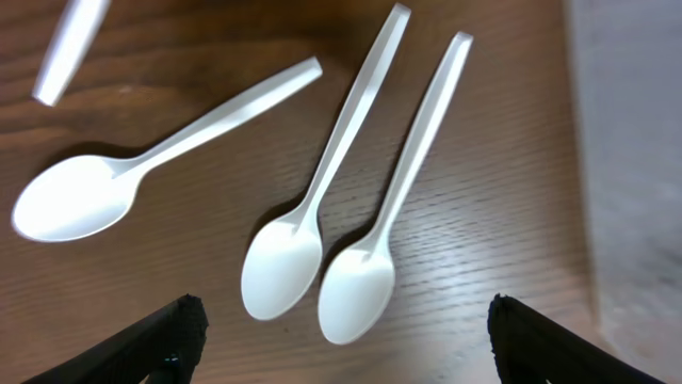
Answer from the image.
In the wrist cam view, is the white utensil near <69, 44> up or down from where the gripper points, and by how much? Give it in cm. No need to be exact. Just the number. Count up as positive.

+6

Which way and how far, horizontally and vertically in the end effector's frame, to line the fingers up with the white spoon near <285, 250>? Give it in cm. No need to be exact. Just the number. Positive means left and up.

(+3, -4)

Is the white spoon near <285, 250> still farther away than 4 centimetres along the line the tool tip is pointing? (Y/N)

Y

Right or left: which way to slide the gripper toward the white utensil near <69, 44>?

left

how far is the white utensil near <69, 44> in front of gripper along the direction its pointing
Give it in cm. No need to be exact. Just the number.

10

